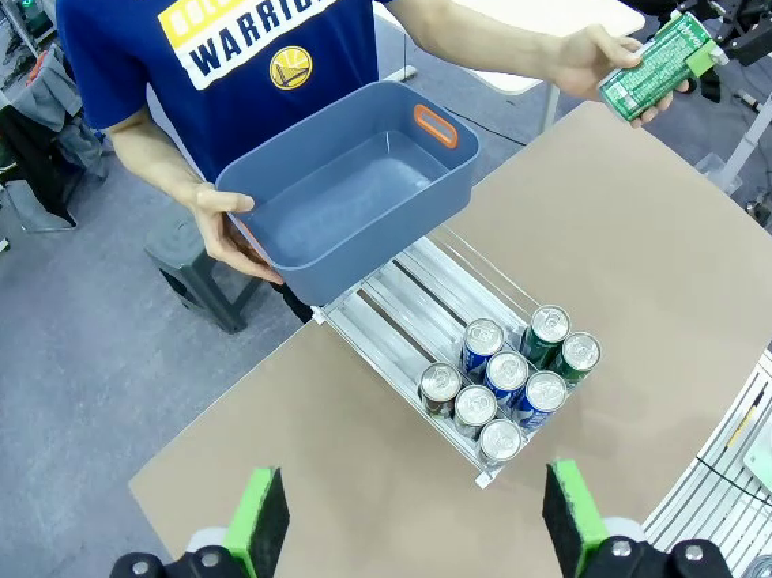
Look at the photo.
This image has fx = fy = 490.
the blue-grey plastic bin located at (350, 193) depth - 64cm
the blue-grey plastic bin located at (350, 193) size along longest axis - 30cm
